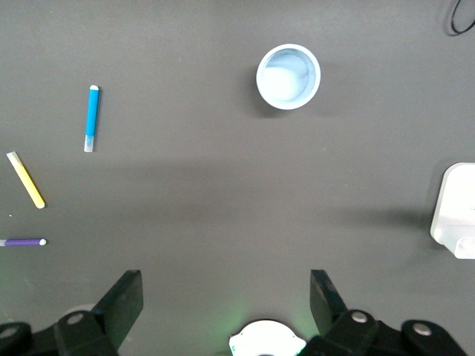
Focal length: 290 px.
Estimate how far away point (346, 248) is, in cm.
61.2
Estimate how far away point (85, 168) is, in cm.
60.9
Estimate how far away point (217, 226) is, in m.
0.624
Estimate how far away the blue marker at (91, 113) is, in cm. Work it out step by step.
Physical size ≈ 13.7 cm
Endpoints: (87, 151), (95, 85)
Size in the image = sqrt((95 - 87)^2 + (151 - 85)^2) = 66 px
Depth = focal length * physical size / size in the image = 290 * 13.7 / 66 = 60.2 cm
